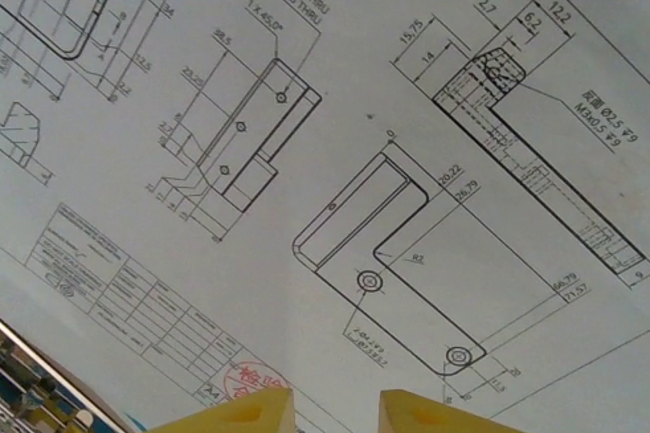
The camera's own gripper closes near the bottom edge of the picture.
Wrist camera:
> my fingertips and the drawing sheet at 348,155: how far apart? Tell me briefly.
Distance is 65 millimeters.
